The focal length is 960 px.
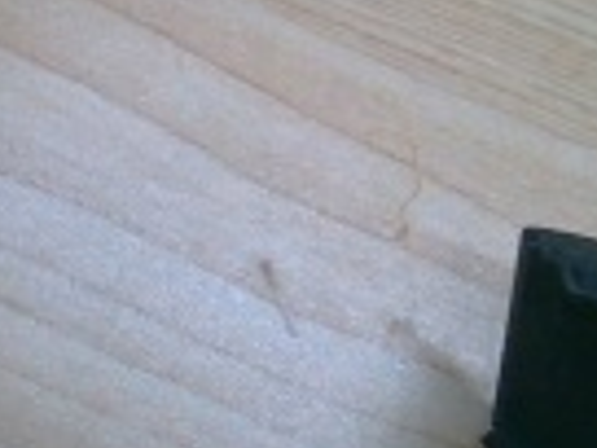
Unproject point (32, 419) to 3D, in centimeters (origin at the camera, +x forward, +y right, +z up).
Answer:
(9.8, -2.8, -2.1)

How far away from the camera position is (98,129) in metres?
0.118

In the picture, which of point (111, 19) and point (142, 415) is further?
point (111, 19)

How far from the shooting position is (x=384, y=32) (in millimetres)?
135

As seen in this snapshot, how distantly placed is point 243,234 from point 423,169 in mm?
25

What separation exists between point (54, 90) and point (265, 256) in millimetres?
34

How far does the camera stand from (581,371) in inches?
3.32

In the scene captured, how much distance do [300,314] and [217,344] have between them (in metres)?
0.010

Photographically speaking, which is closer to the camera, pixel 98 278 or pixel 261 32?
pixel 98 278

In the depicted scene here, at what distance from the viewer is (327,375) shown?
0.356ft

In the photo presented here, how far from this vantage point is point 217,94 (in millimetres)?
124

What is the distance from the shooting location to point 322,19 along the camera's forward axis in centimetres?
13.4

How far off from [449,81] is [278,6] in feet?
0.080

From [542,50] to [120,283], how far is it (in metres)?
0.067

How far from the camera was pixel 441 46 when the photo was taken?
0.136 metres

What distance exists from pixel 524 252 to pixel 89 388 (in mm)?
45

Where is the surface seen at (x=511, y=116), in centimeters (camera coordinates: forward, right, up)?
(13.2, 2.6, 1.4)

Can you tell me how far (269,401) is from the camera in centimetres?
10.6

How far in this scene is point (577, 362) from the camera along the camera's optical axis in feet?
0.277

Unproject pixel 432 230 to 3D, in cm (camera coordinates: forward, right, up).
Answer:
(12.1, 1.5, -0.1)
